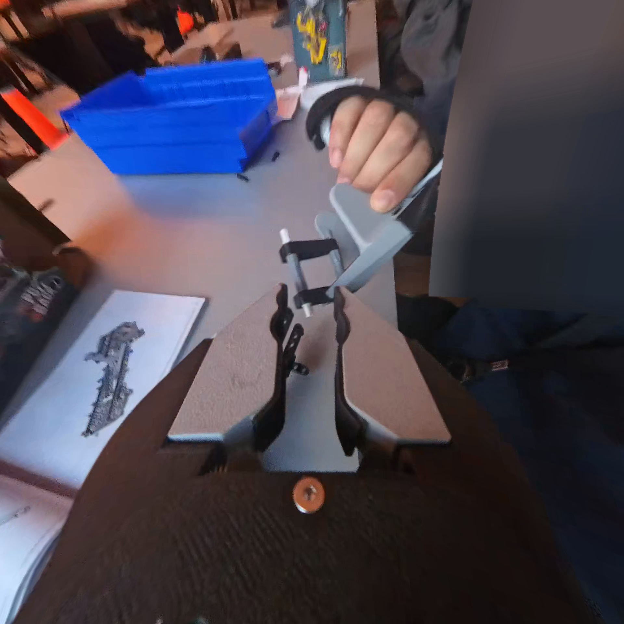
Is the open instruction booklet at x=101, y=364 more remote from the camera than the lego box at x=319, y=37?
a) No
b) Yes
a
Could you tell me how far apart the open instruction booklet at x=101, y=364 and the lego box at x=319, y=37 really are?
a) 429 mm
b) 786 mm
b
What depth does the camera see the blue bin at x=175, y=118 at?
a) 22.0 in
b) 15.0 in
b
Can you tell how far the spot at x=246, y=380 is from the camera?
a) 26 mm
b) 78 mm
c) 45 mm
b
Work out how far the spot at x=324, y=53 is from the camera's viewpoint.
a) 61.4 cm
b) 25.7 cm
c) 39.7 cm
a
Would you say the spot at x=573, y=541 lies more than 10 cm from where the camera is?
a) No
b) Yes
b
